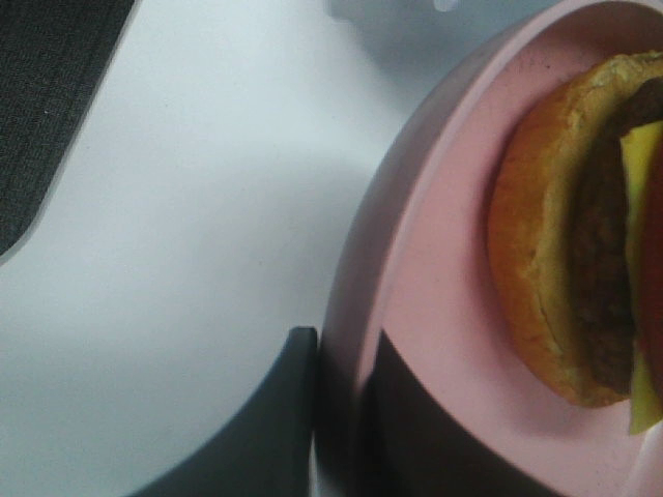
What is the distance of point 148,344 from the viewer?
253 millimetres

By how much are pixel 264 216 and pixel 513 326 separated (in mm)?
163

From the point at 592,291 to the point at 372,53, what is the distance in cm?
22.1

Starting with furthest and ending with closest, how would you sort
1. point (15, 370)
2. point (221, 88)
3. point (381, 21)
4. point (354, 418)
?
point (381, 21) → point (221, 88) → point (15, 370) → point (354, 418)

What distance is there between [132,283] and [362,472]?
0.183 meters

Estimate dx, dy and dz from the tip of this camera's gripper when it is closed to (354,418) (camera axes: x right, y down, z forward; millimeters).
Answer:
(4, 2, -30)

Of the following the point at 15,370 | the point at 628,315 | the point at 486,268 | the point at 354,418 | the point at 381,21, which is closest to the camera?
the point at 354,418

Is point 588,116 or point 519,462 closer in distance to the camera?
point 588,116

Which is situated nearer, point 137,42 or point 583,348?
point 583,348

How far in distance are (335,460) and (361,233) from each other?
0.138 feet

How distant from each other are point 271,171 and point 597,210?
7.20 inches

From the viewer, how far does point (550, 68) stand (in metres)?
0.146

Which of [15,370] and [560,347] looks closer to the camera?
[560,347]

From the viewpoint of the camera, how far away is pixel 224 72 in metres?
0.259

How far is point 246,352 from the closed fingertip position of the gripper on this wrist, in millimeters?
174

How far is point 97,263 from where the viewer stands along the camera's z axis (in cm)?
23.6

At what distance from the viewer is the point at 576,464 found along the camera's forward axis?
0.173m

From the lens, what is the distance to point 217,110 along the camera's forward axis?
25.9 cm

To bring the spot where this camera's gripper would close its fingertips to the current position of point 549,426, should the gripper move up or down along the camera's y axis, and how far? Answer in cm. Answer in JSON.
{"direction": "down", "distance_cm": 3.3}

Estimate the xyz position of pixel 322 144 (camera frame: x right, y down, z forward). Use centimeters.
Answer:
(-0.5, -4.8, 29.7)

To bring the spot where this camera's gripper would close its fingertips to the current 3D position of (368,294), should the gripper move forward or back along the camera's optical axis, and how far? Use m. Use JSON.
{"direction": "back", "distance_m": 0.029}

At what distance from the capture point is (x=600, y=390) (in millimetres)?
143

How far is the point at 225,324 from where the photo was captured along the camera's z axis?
0.275m

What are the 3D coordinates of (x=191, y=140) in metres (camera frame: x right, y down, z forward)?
(-0.068, -0.043, 0.253)

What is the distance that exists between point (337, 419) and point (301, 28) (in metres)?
0.237

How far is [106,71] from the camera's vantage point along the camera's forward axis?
230 millimetres

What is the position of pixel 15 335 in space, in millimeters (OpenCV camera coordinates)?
(-133, 45, 220)
